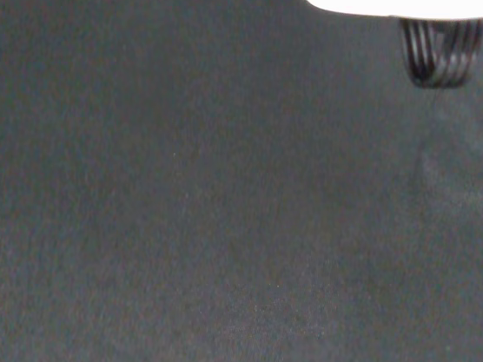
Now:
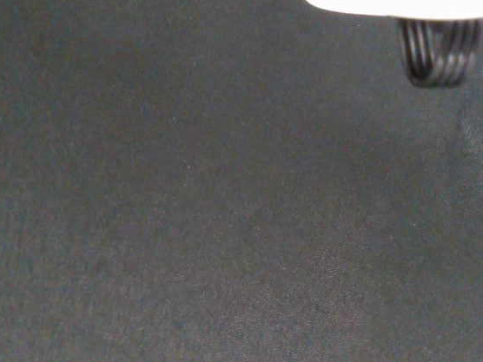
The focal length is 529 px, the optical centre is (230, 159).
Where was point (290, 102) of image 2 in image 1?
[274, 139]
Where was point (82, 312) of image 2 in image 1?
[93, 322]
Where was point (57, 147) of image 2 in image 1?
[73, 179]
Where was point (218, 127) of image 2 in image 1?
[212, 161]
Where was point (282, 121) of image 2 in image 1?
[267, 156]
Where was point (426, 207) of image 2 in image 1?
[391, 231]
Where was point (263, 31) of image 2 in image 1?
[251, 79]
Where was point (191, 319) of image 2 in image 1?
[188, 328]
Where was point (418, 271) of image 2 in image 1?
[385, 286]
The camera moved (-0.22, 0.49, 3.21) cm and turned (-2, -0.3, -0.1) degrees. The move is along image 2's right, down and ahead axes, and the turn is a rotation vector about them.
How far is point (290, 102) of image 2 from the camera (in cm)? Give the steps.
Same point in image 1: (274, 139)
Lens distortion: small
Corrected for the turn = (274, 139) rotated by (2, 0.3, 0.1) degrees = (277, 121)
Shift in y = 121 - 102 = 19 px
Pixels from centre = 121 - 159 = -38 px
Depth = (focal length * move down - pixels from centre * move ahead) / shift = (529 * 0.49 - (-38) * 3.21) / 19 = (259.21 - (-121.98)) / 19 = 381.19 / 19 = 20.1 cm
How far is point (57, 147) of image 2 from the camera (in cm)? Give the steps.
Same point in image 1: (73, 179)
Lens distortion: small
Corrected for the turn = (73, 179) rotated by (2, 0.3, 0.1) degrees = (76, 160)
Shift in x = 76 - 57 = 19 px
Pixels from centre = 76 - 230 = -154 px
Depth = (focal length * move right - pixels from centre * move ahead) / shift = (529 * (-0.22) - (-154) * 3.21) / 19 = (-116.38 - (-494.34)) / 19 = 377.96 / 19 = 19.9 cm
